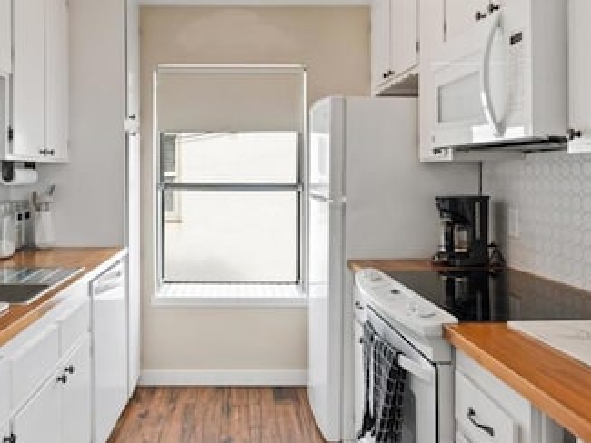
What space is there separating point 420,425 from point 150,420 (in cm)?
208

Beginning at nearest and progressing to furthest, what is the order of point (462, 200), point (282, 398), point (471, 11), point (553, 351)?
point (553, 351) → point (471, 11) → point (462, 200) → point (282, 398)

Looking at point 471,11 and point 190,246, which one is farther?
point 190,246

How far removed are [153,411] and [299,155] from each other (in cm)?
180

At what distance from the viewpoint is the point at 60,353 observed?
2.34 m

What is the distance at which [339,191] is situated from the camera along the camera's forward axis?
3.26 m

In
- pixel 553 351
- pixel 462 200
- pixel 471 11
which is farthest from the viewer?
pixel 462 200

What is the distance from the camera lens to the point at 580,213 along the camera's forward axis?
245cm

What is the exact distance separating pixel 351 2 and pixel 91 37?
1615mm

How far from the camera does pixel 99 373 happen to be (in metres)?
3.03

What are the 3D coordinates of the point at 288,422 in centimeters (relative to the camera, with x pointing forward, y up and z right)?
(372, -108, -5)

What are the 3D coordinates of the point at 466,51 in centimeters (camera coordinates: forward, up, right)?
(225, 57, 57)

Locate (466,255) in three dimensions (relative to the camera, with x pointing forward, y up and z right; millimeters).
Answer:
(3071, -146, 758)

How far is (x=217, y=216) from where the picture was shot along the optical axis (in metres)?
4.43

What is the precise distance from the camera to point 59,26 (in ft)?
11.1

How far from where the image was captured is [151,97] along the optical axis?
4230mm

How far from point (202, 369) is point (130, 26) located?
7.07 feet

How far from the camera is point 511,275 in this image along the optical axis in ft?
9.36

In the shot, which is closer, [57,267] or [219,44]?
[57,267]

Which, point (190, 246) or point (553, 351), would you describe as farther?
point (190, 246)

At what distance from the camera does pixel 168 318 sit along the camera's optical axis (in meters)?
4.29

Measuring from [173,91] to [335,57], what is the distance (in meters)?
1.06

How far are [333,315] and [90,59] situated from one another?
191cm
